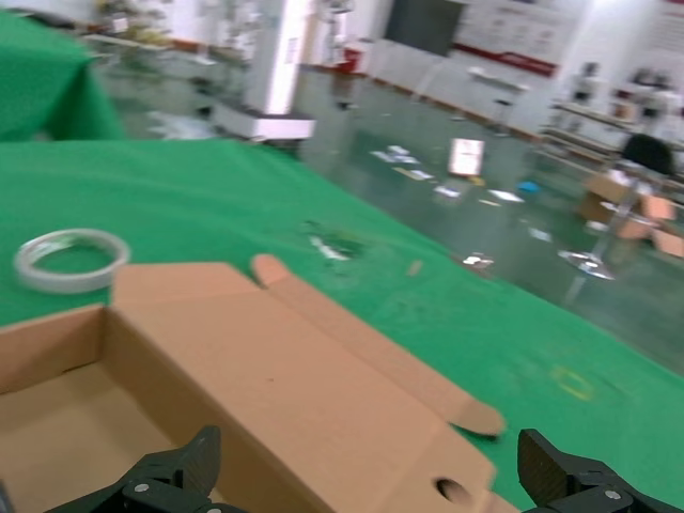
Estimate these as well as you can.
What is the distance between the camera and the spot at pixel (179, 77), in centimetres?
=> roughly 437.1 centimetres
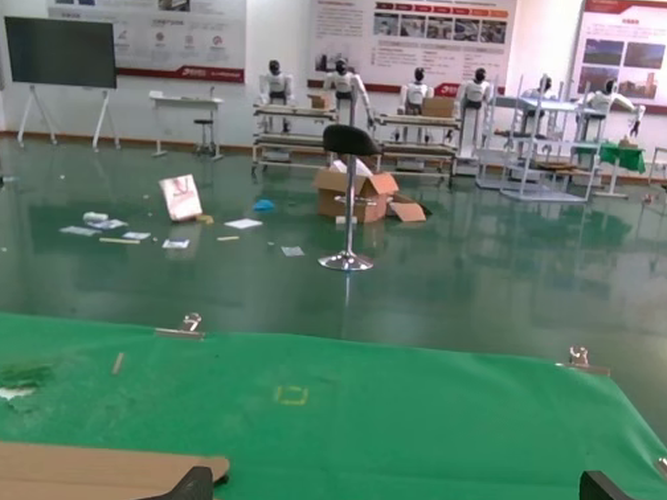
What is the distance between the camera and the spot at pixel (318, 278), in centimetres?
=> roughly 310.4 centimetres
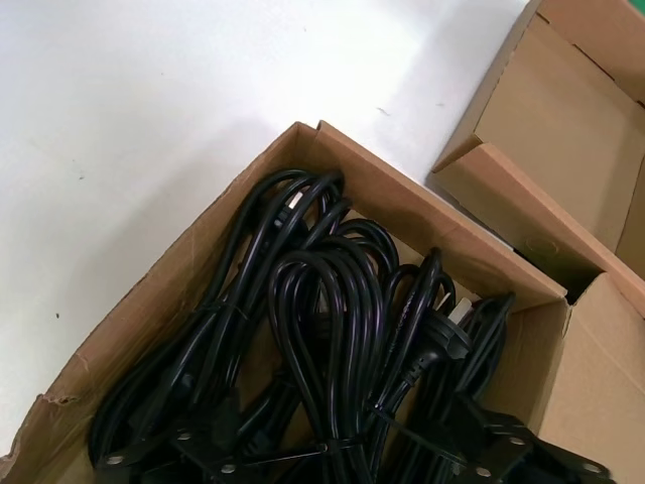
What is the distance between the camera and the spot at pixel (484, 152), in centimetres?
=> roughly 23.4 centimetres
